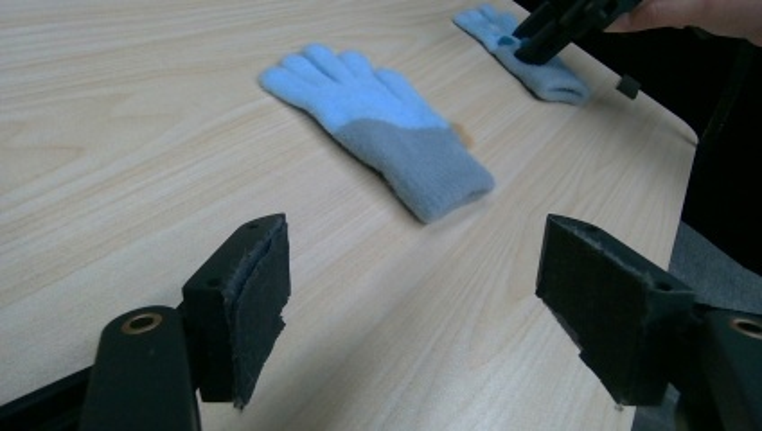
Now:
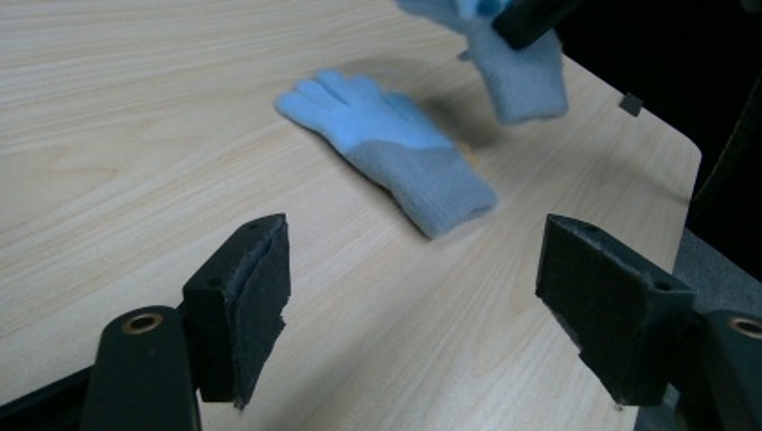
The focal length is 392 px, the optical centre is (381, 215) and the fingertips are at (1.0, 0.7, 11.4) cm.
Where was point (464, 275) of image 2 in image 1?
[460, 262]
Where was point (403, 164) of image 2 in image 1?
[396, 145]
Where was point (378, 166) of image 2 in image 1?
[369, 146]
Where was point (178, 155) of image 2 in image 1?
[152, 133]
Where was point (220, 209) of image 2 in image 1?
[198, 191]
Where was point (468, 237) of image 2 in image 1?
[464, 222]
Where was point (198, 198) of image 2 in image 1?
[174, 179]
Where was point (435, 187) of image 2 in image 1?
[430, 170]
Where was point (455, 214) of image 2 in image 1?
[451, 198]
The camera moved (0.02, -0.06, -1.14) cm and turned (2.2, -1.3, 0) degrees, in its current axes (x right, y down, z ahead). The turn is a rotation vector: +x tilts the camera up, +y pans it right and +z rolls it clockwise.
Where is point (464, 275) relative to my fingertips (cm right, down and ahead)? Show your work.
In image 1: (460, 262)
Lens distortion: small
With the camera's turn undone = (460, 262) rotated by (-2.2, 1.3, 0) degrees = (470, 278)
Parallax in x = 470 - 464 = 6 px, too small to triangulate
Estimated depth ≈ 19.4 cm
Right of the camera = (x - centre x) * depth / focal length = (464 - 381) * 19.4 / 392 = 4.1 cm
Down from the camera = (y - centre y) * depth / focal length = (275 - 215) * 19.4 / 392 = 3.0 cm
From the fingertips = (right, down, depth) - fingertips = (4.1, 3.0, 19.4) - (1.0, 0.7, 11.4) = (3.1, 2.3, 8.0) cm
Would the fingertips close on that exact spot? no
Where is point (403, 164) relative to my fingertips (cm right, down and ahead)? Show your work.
In image 1: (396, 145)
Lens distortion: small
With the camera's turn undone = (396, 145) rotated by (-2.2, 1.3, 0) degrees = (405, 160)
Parallax in y = 160 - 164 = -4 px, too small to triangulate
Estimated depth ≈ 20.5 cm
Right of the camera = (x - centre x) * depth / focal length = (403 - 381) * 20.5 / 392 = 1.2 cm
Down from the camera = (y - centre y) * depth / focal length = (164 - 215) * 20.5 / 392 = -2.7 cm
From the fingertips = (right, down, depth) - fingertips = (1.2, -2.7, 20.5) - (1.0, 0.7, 11.4) = (0.2, -3.4, 9.1) cm
Would the fingertips close on that exact spot? no
